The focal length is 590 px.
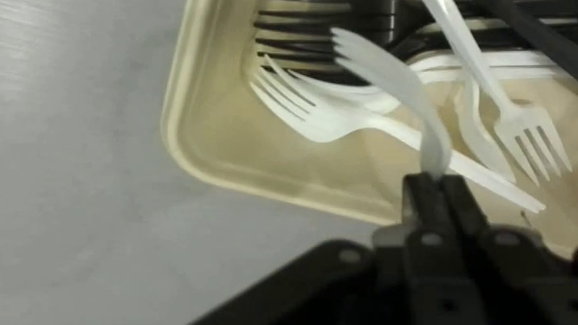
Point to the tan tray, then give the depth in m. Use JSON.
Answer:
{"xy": [181, 126], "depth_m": 0.224}

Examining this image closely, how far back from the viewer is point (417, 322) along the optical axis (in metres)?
0.09

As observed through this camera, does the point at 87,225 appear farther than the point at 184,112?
Yes

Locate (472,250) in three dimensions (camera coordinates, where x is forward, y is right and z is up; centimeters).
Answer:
(12.9, 4.1, -1.9)

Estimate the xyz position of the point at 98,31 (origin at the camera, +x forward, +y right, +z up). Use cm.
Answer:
(25.2, -8.0, 5.5)

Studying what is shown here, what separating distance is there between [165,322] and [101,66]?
188mm

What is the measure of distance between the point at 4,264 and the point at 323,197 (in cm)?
20.8

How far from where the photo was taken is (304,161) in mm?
257

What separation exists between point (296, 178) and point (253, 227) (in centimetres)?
8.4

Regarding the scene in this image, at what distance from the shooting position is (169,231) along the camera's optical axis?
33.0 centimetres

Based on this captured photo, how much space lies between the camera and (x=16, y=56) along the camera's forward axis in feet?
0.86

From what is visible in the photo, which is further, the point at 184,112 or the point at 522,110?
the point at 522,110

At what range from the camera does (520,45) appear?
23.7 cm

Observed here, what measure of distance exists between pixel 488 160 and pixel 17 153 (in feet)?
0.74

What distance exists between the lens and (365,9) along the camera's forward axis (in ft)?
0.75

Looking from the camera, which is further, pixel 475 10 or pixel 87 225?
pixel 87 225

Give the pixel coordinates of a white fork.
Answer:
(396, 81)

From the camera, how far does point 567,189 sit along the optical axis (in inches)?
11.12

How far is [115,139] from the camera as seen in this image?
0.949 feet
